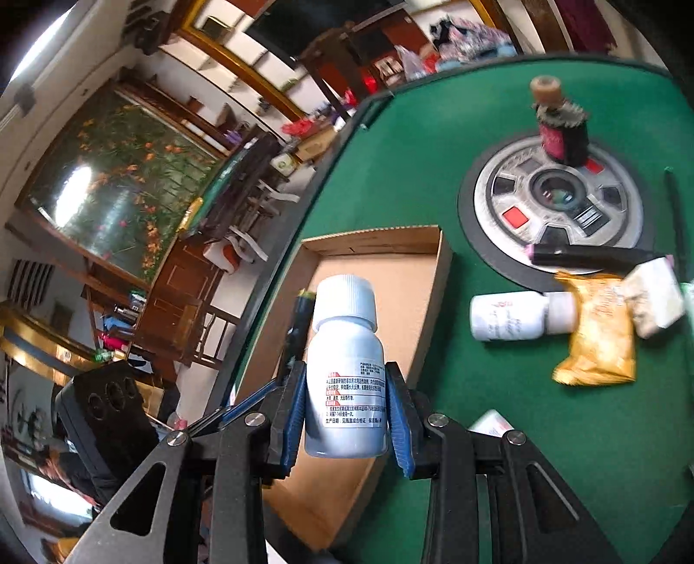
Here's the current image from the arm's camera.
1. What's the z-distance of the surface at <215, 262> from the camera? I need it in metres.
2.562 metres
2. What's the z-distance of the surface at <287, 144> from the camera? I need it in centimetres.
167.9 centimetres
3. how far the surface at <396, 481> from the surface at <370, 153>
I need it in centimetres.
48.0 centimetres
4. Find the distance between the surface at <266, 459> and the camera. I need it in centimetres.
6.7 centimetres
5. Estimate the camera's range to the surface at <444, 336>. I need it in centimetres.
21.4 centimetres
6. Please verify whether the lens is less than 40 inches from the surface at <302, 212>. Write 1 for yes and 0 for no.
1
